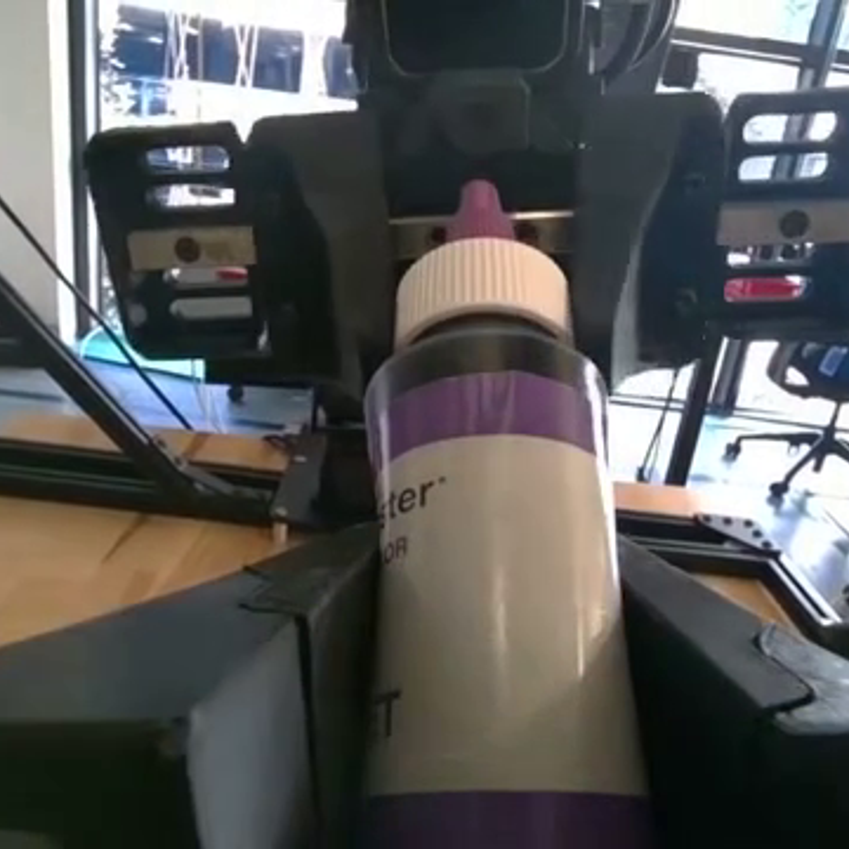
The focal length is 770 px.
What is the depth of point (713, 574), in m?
0.658
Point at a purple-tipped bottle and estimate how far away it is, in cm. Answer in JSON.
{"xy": [505, 729], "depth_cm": 7.5}
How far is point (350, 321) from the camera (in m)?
0.126
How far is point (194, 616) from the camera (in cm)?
6.3
